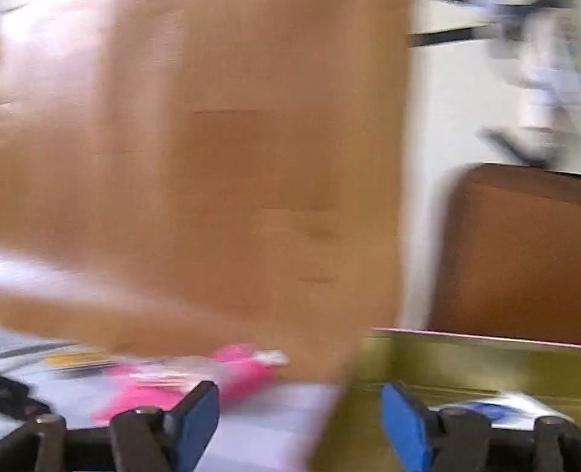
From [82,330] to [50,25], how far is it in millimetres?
493

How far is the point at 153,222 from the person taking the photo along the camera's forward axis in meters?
0.561

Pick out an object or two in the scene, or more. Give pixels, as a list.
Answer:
- pink towel (194, 380)

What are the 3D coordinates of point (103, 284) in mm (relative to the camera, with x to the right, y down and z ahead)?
(-264, 64, 579)

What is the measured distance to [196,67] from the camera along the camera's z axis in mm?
528

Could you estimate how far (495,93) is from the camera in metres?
0.465

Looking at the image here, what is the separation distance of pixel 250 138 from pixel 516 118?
32.1 centimetres

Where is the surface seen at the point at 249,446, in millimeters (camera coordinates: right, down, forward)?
(-32, 160, 307)

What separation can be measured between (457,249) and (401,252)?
0.066m

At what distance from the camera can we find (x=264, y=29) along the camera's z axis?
506 millimetres

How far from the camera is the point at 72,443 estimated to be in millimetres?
75

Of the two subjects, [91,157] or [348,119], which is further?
[91,157]

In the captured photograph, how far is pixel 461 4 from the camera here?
0.469 m

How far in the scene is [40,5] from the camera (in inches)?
23.51

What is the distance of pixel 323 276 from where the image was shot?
1.702ft

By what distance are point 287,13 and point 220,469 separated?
19.52 inches

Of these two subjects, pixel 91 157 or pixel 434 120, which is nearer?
pixel 434 120

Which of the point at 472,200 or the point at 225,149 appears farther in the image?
the point at 225,149
